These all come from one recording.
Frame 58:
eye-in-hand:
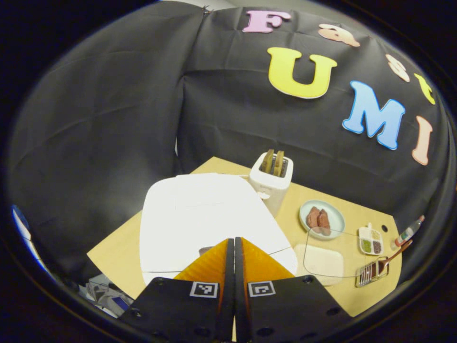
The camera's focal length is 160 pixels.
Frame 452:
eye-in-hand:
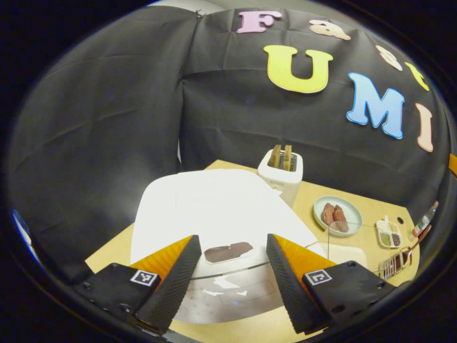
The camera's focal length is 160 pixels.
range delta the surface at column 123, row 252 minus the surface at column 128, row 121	-31 cm.
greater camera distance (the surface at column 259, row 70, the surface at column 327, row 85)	The surface at column 259, row 70.
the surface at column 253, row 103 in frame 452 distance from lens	71 cm.
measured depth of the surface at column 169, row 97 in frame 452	77 cm.
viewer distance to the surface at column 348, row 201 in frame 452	51 cm.
